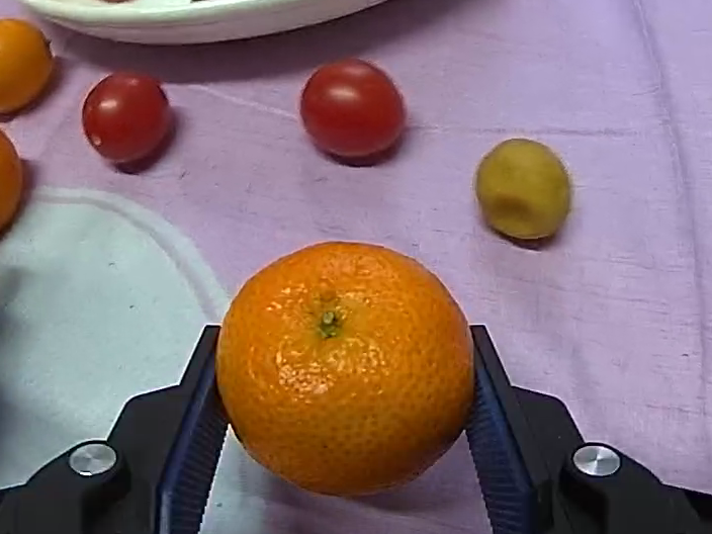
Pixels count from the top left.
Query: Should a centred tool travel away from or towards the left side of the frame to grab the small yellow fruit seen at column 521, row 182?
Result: away from
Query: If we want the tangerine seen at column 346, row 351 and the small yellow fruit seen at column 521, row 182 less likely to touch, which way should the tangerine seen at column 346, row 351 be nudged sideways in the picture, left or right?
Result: left
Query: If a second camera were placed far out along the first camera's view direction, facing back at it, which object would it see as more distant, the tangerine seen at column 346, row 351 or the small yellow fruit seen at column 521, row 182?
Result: the tangerine
